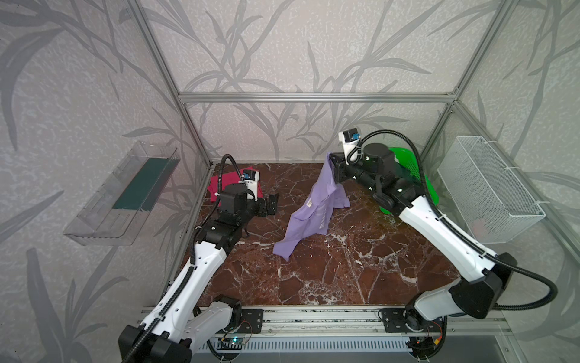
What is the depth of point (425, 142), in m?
1.184
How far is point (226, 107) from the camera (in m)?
1.026
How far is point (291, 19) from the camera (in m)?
0.774
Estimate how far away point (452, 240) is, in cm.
43.9
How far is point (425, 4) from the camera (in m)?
0.748
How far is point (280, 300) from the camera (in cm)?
79.9
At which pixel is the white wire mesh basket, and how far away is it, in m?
(490, 211), 0.791 m
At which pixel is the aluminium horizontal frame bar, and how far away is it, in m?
(182, 97), 0.961 m
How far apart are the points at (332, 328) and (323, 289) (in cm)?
12.5
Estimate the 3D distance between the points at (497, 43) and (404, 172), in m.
0.558
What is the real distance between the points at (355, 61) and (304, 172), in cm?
57.0
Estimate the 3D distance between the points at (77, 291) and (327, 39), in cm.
107.0
